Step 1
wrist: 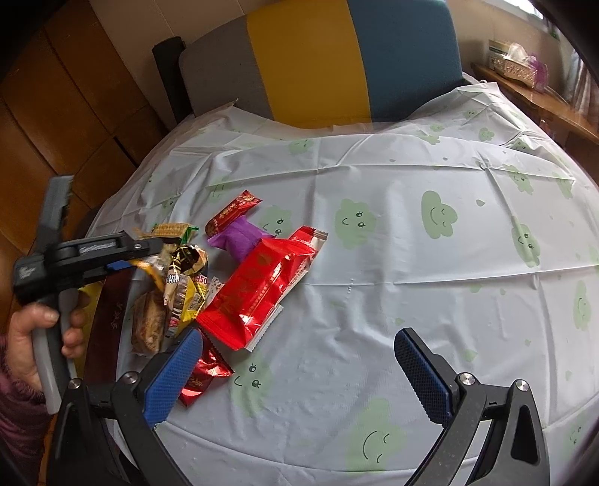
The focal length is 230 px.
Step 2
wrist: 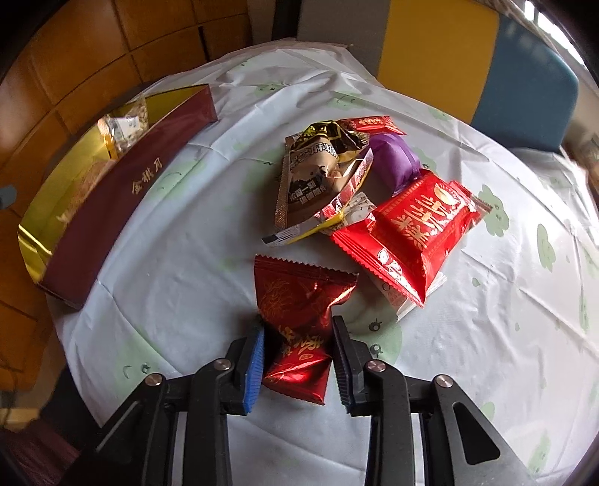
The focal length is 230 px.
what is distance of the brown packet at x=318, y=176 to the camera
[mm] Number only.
120
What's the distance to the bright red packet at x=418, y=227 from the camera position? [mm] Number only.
119
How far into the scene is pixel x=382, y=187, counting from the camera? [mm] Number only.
171
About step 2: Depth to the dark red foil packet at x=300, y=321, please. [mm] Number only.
102
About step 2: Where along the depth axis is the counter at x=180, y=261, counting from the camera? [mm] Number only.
146
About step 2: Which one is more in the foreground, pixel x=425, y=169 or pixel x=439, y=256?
pixel x=439, y=256
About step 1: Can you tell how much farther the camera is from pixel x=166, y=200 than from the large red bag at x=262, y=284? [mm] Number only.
182
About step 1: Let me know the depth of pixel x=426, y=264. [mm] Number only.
193
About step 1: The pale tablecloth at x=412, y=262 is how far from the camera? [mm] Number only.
199
